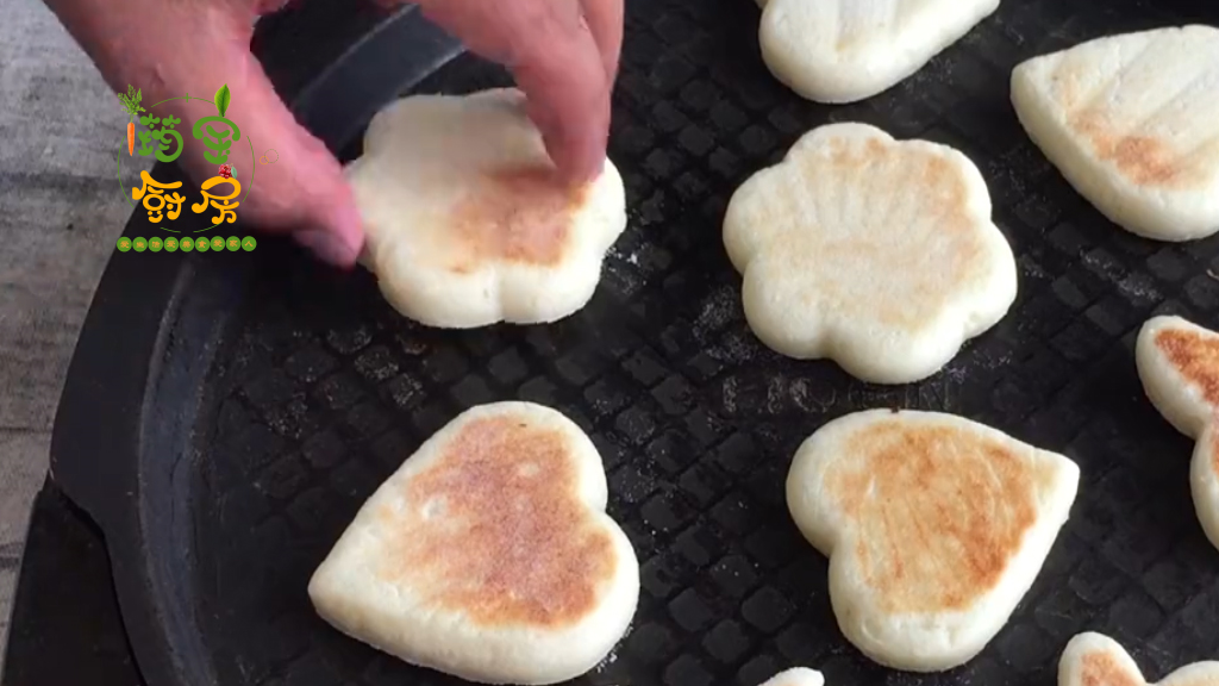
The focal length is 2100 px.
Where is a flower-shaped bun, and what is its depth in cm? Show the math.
Location: (870, 253)
Edges: (726, 216), (1014, 290)
Size in pixels = √((1014 − 726)² + (290 − 216)²) = 297 px
Actual size ≈ 6.7 cm
Depth = focal length × actual size ÷ size in pixels = 2100 × 6.7 ÷ 297 = 47.4 cm
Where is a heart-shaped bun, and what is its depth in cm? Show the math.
Location: (489, 553)
Edges: (313, 599), (613, 522)
Size in pixels = √((613 − 313)² + (599 − 522)²) = 310 px
Actual size ≈ 6.4 cm
Depth = focal length × actual size ÷ size in pixels = 2100 × 6.4 ÷ 310 = 43.4 cm
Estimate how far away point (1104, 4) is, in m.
0.533
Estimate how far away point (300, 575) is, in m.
0.445
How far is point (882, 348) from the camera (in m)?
0.459
